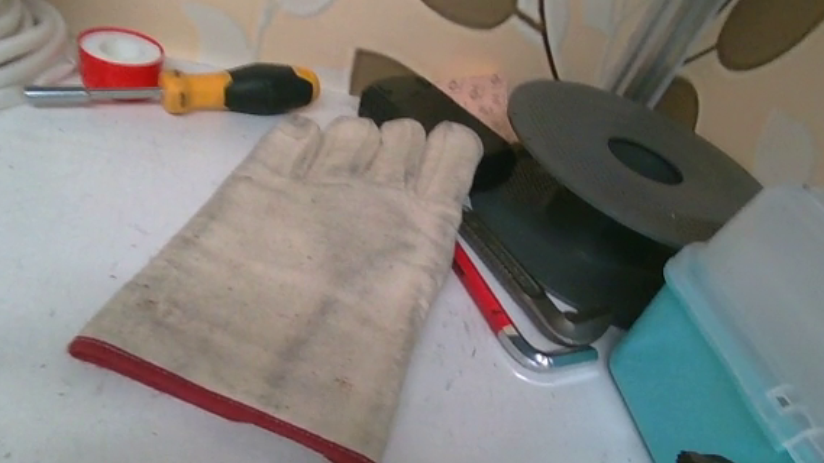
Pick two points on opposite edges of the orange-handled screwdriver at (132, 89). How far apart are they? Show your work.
Physical span ≈ 18.3 cm
Edge pixels: (25, 89), (319, 89)
Apparent span = 319 - 25 = 294 px
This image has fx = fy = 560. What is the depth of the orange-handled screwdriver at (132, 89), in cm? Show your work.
Distance = focal length × physical span / apparent span = 560 × 18.3 / 294 = 34.9 cm
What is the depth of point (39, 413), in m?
0.20
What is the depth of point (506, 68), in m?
0.50
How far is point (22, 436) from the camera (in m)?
0.20
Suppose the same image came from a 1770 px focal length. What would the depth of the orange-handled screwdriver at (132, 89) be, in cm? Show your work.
Distance = focal length × physical span / apparent span = 1770 × 18.3 / 294 = 110.2 cm
